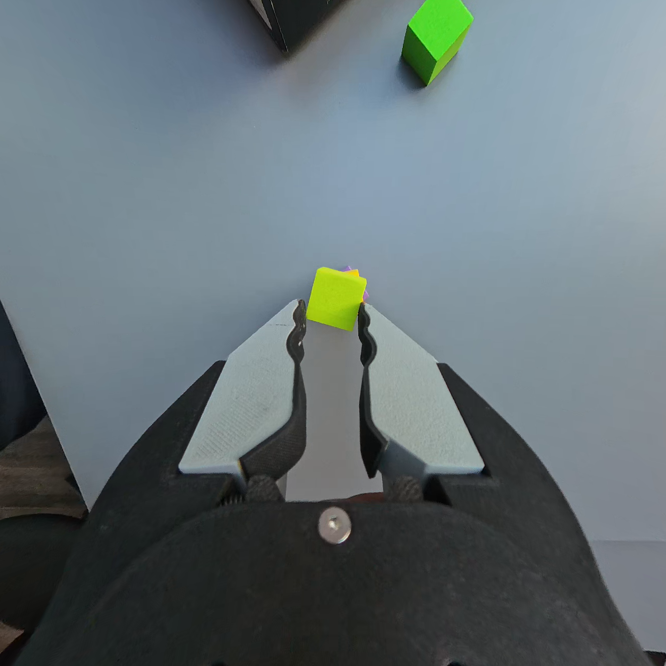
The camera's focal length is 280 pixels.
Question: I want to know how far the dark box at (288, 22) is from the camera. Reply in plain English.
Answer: The camera sees the dark box at (288, 22) at a depth of 152 mm.

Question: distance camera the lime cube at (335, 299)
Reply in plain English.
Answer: Relative to the camera, the lime cube at (335, 299) sits at a depth of 142 mm.

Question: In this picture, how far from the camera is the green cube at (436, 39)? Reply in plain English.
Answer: The depth of the green cube at (436, 39) is 152 mm.

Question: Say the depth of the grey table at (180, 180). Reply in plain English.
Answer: From the viewpoint of this photo, the grey table at (180, 180) is 204 mm away.

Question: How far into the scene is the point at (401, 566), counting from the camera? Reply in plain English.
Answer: The camera is separated from the point at (401, 566) by 45 mm.

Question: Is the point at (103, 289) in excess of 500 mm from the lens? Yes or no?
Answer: No.

